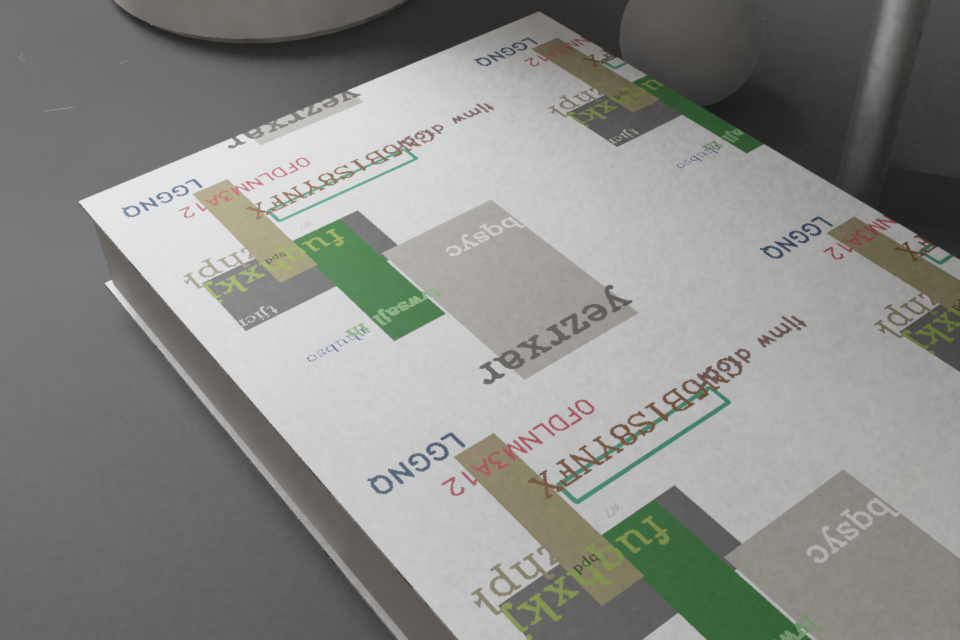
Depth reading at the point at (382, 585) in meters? ~0.229 m
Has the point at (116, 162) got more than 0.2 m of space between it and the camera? yes
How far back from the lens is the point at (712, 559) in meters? ~0.210 m
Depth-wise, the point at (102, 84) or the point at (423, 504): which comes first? the point at (423, 504)
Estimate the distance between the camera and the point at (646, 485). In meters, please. ~0.223 m
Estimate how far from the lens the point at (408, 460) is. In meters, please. ~0.229 m
